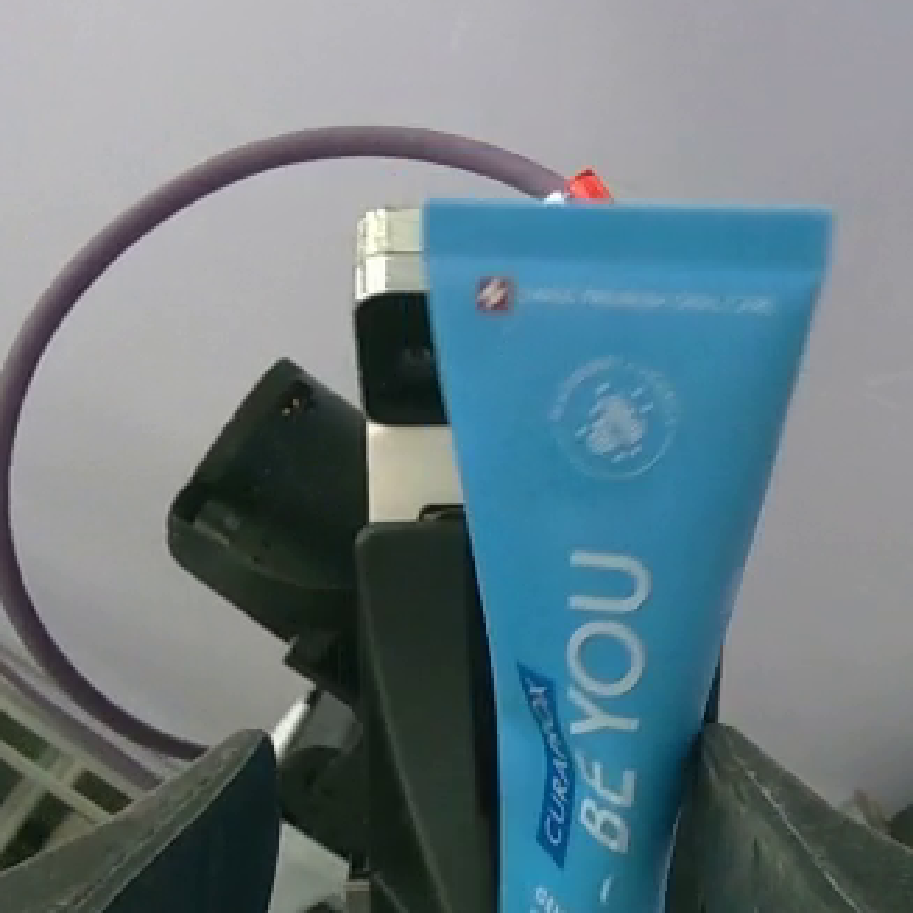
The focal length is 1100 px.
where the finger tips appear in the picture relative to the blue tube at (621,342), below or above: below
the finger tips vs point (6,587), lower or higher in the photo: lower
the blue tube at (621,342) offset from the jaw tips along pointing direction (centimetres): 1.5
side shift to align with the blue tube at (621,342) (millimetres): 16 right
